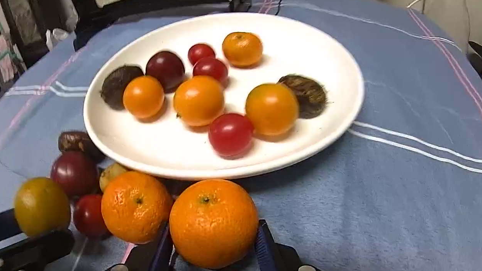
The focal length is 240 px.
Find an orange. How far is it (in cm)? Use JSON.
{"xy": [213, 222], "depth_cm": 10.1}
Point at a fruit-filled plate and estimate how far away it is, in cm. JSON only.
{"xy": [328, 58], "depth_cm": 20.2}
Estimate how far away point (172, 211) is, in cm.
11.7
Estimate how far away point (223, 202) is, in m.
0.107
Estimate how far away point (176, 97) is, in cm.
17.1
